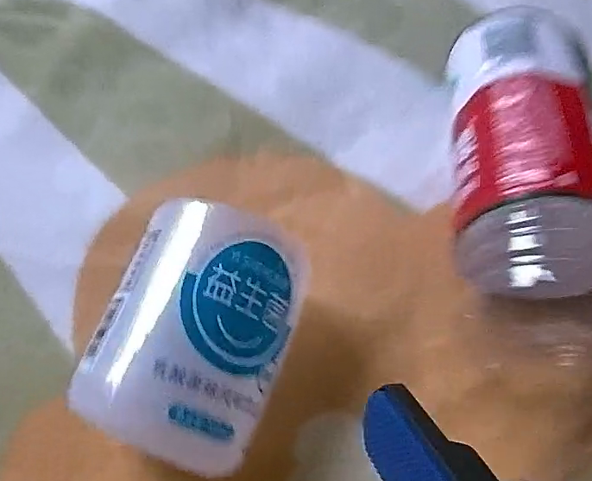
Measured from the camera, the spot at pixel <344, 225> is two hundred fourteen millimetres away.
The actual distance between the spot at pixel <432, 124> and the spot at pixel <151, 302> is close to one hundred fifty-two millimetres.
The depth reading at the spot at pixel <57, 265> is two hundred twenty millimetres.
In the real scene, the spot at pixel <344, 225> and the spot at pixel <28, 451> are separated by one hundred fifty-five millimetres, point to point.
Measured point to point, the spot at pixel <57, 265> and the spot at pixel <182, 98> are one hundred five millimetres apart.
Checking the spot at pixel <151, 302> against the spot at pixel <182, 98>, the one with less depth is the spot at pixel <151, 302>.
